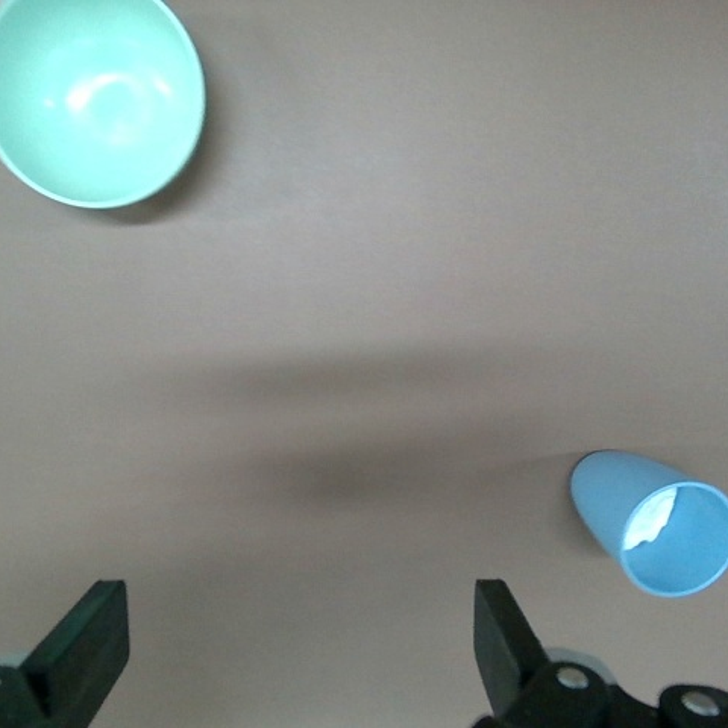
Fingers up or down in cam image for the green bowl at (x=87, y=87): Up
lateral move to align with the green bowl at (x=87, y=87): Left by 0.156 meters
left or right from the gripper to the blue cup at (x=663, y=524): Right
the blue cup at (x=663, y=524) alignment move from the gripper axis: Right by 0.257 meters; down by 0.080 meters
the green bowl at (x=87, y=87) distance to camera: 0.383 meters
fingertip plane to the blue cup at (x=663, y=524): 0.277 meters
